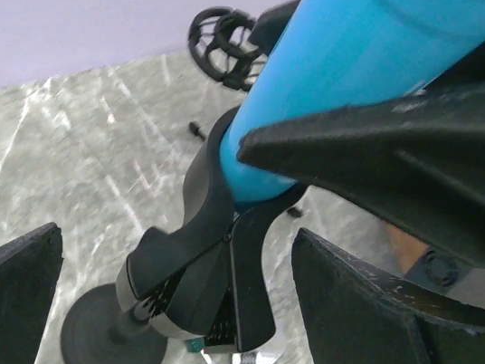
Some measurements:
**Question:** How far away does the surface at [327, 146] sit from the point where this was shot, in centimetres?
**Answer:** Its depth is about 9.4 centimetres.

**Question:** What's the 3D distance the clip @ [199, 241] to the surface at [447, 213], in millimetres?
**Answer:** Looks like 74 millimetres.

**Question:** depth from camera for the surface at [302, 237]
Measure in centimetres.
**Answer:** Roughly 13.9 centimetres from the viewpoint.

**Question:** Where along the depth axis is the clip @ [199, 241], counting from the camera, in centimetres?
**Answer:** Roughly 13.2 centimetres.

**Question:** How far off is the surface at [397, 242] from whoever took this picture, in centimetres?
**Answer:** Roughly 59.6 centimetres.

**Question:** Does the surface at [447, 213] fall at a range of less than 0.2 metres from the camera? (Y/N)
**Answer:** Y

